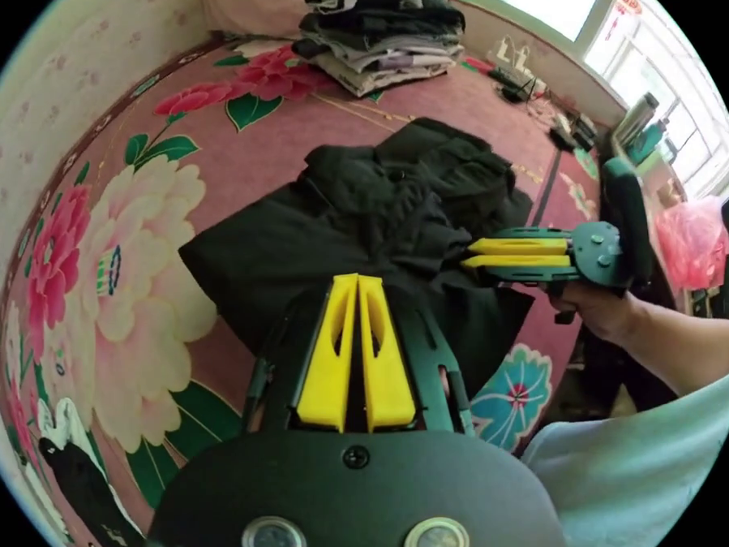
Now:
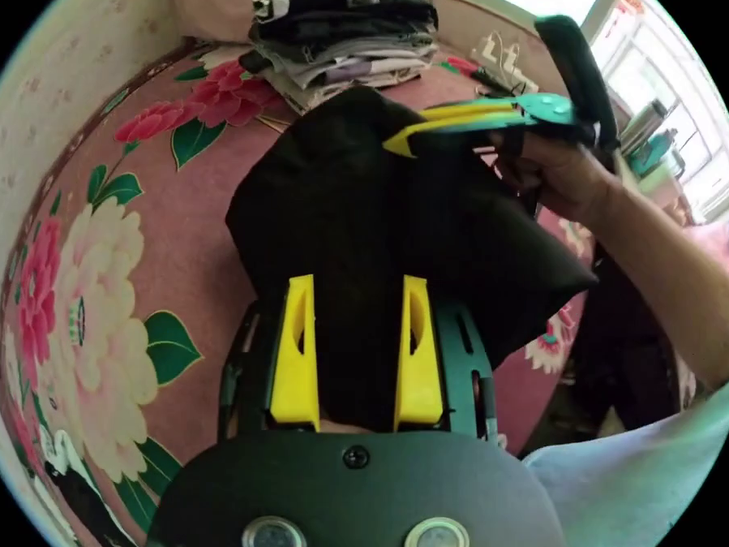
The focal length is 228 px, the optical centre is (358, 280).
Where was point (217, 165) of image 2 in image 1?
[282, 128]
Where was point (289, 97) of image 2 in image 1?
[344, 79]
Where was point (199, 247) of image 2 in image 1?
[273, 187]
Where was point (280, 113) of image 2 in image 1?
[334, 92]
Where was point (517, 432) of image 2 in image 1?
[563, 357]
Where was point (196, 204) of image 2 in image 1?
[265, 155]
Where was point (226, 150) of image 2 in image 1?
[288, 117]
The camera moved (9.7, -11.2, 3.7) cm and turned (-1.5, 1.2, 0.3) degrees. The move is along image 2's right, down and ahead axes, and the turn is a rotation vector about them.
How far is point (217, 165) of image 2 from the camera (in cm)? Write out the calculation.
In image 1: (282, 128)
Lens distortion: too large to triangulate
Depth ≈ 35.3 cm
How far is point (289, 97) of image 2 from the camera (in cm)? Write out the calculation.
In image 1: (344, 79)
Lens distortion: too large to triangulate
Depth ≈ 36.8 cm
